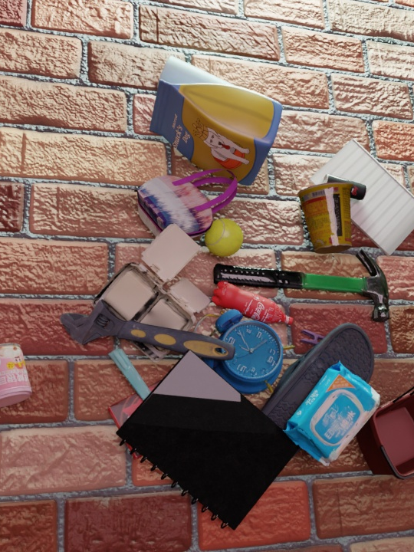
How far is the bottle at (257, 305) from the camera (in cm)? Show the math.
Edge pixels: (213, 290), (293, 321)
True size ≈ 14.4 cm
Size in pixels = √((293 − 213)² + (321 − 290)²) = 86 px
Focal length ≈ 700 px
Distance from the camera = focal length × true size ÷ size in pixels = 700 × 14.4 ÷ 86 = 117.2 cm
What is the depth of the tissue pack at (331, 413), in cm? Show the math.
Edge pixels: (359, 376), (301, 449)
True size ≈ 14.4 cm
Size in pixels = √((359 − 301)² + (449 − 376)²) = 93 px
Distance from the camera = focal length × true size ÷ size in pixels = 700 × 14.4 ÷ 93 = 108.4 cm
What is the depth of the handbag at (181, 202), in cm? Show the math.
Edge pixels: (138, 204), (236, 191)
True size ≈ 16.8 cm
Size in pixels = √((236 − 138)² + (204 − 191)²) = 99 px
Distance from the camera = focal length × true size ÷ size in pixels = 700 × 16.8 ÷ 99 = 118.8 cm
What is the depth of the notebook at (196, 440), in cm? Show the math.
Edge pixels: (150, 393), (267, 489)
True size ≈ 22.7 cm
Size in pixels = √((267 − 150)² + (489 − 393)²) = 151 px
Distance from the camera = focal length × true size ÷ size in pixels = 700 × 22.7 ÷ 151 = 105.2 cm
